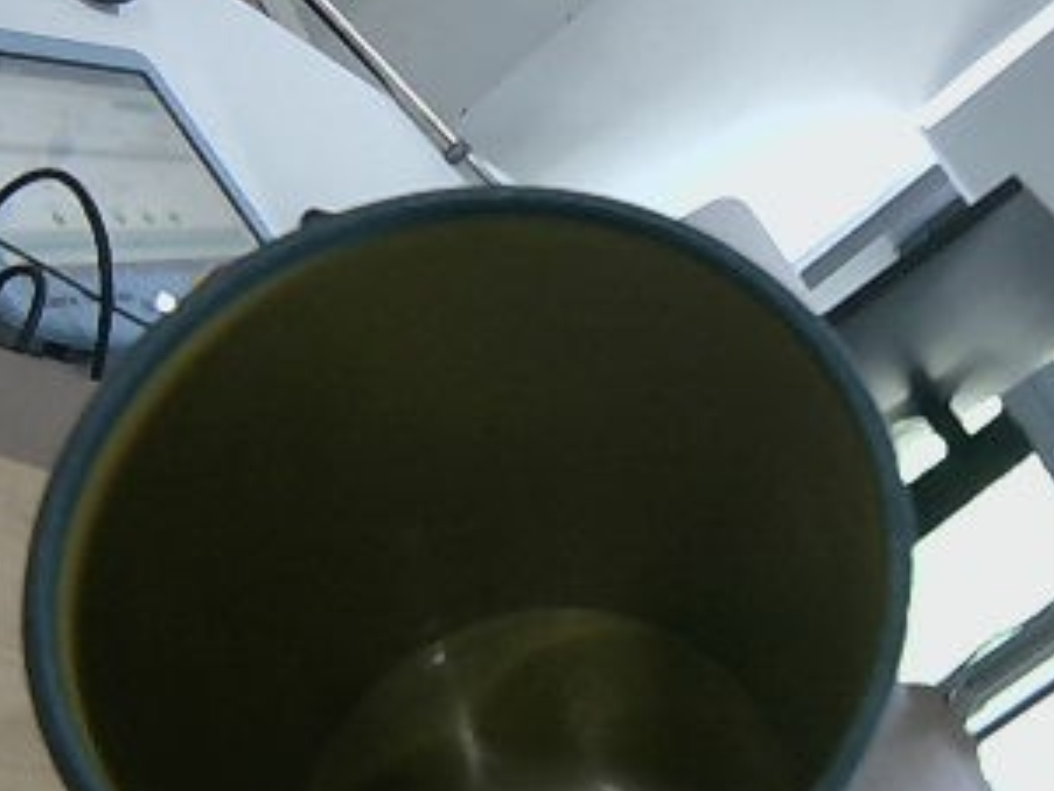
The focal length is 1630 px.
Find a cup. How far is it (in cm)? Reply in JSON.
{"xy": [467, 561], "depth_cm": 19.7}
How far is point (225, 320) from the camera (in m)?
0.15
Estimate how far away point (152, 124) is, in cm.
105.7
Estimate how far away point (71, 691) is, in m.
0.13
